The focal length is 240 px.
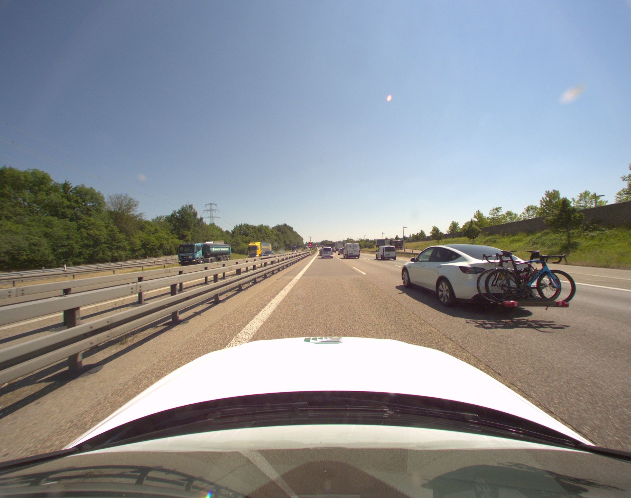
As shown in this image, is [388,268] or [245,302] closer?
[245,302]

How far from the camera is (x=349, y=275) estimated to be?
13.7 meters

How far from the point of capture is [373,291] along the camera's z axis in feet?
27.2

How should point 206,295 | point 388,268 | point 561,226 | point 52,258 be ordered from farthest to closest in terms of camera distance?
point 52,258, point 561,226, point 388,268, point 206,295

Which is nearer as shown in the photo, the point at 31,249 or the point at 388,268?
the point at 388,268

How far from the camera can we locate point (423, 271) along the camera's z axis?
24.5 feet

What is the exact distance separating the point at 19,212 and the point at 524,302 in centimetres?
5571

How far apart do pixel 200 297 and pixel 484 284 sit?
6.17 m

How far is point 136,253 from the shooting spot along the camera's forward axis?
52134 millimetres

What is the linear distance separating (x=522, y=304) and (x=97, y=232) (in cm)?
5565

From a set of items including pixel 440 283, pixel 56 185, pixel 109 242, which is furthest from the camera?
pixel 109 242

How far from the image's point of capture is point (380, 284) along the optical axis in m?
9.77

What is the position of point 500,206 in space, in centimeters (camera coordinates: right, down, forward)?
(4604, -1037, 6027)

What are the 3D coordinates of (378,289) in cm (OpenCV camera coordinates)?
(219, 153, 881)

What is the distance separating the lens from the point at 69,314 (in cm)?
299

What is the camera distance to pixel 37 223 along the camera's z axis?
112 feet

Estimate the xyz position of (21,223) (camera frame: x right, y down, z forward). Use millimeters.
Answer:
(-41573, -3299, 32928)

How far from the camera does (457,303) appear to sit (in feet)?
18.3

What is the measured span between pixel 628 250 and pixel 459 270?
25.9 metres

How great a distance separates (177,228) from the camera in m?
79.1

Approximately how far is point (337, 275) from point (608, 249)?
25771 mm

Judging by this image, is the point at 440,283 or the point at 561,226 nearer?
the point at 440,283

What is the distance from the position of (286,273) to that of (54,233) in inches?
1613
